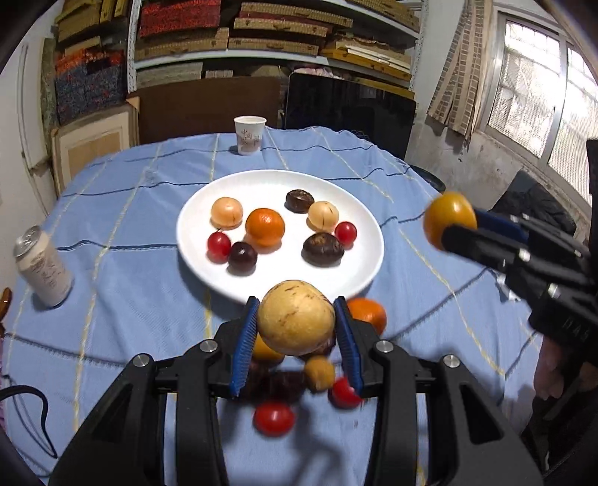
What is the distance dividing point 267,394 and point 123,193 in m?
0.417

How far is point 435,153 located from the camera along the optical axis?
1381mm

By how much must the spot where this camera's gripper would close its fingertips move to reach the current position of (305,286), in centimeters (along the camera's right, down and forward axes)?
(0.5, -1.6, -2.3)

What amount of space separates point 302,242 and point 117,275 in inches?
9.52

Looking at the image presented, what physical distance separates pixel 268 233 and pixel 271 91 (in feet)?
4.044

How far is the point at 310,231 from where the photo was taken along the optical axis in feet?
1.027

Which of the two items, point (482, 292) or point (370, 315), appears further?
point (482, 292)

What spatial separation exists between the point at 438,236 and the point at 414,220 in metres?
0.303

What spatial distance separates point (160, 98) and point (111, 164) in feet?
2.694

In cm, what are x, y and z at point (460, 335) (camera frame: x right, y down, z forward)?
(20.5, 11.0, 21.7)

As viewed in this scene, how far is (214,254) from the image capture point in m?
0.238

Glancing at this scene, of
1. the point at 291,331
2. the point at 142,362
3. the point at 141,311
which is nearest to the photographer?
the point at 142,362

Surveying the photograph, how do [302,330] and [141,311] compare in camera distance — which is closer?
[302,330]

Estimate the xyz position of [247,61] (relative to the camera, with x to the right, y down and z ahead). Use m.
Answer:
(-0.282, -1.096, 1.012)

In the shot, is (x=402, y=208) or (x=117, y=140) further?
(x=117, y=140)

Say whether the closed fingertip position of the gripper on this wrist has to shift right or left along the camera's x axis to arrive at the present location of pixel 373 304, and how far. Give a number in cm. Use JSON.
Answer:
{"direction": "right", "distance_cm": 7.3}

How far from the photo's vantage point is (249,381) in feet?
0.509

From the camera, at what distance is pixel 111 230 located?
269mm

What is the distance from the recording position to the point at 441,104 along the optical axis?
1.117 metres

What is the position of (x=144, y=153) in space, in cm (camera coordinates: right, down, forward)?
(-39.5, -24.3, 47.1)

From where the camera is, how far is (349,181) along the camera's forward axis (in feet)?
1.508

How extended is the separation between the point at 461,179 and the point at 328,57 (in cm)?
118.4

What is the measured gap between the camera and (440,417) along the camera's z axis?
46 millimetres

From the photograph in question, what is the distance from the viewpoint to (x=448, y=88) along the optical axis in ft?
3.318

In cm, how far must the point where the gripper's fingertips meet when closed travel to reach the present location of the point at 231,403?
11.1

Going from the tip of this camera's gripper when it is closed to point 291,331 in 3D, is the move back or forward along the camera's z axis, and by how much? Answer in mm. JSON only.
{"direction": "back", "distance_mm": 37}

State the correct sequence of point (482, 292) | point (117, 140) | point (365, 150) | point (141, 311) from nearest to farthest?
point (141, 311)
point (482, 292)
point (365, 150)
point (117, 140)
